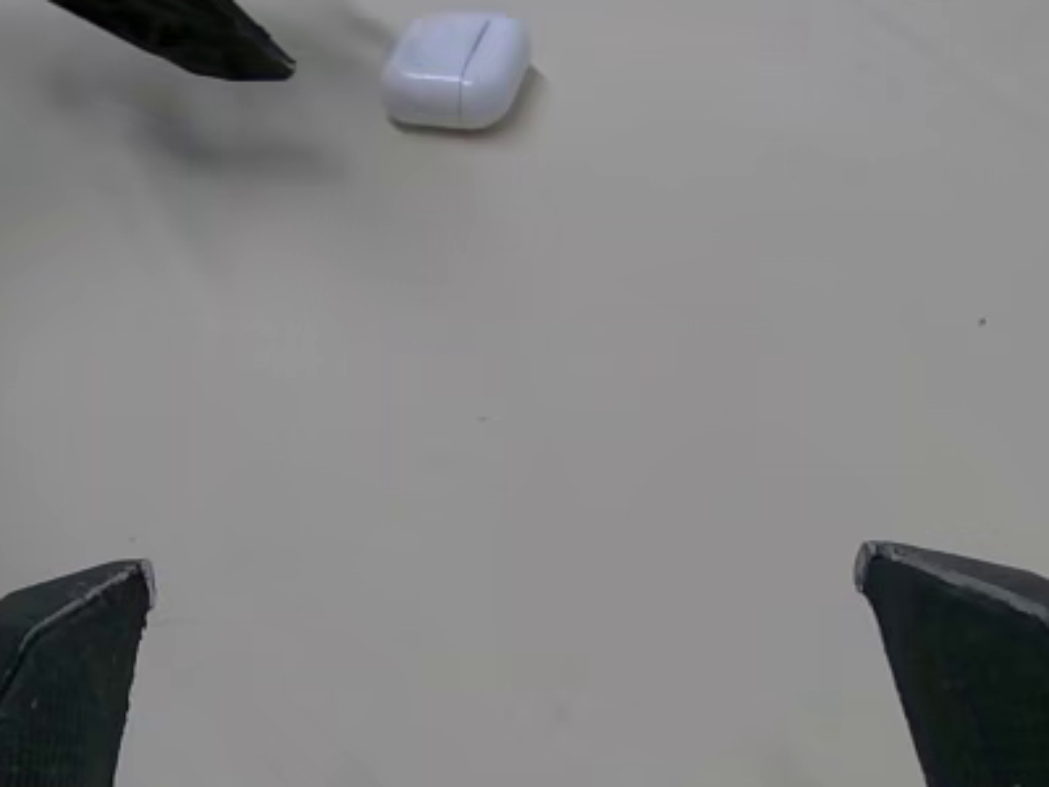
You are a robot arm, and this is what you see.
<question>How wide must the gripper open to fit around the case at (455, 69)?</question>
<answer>Around 4.6 cm across.</answer>
